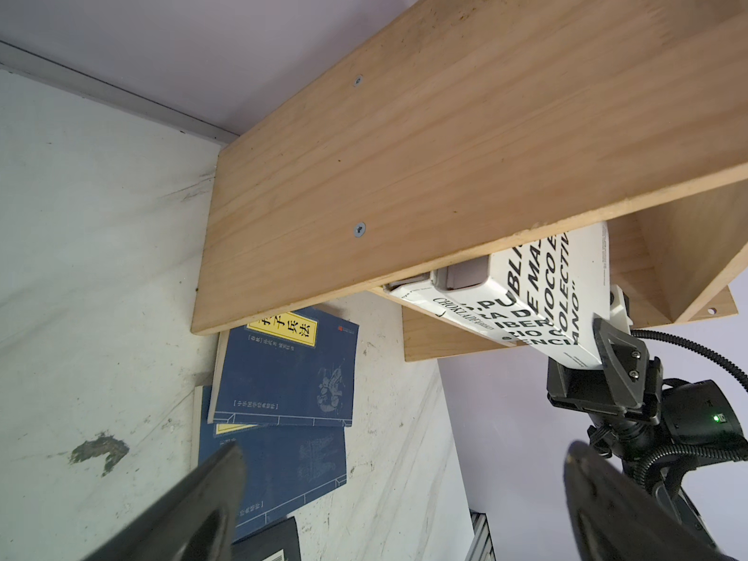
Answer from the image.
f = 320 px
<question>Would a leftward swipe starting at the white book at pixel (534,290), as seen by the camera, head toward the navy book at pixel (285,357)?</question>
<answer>yes</answer>
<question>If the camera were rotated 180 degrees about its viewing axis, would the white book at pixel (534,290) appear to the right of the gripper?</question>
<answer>no</answer>
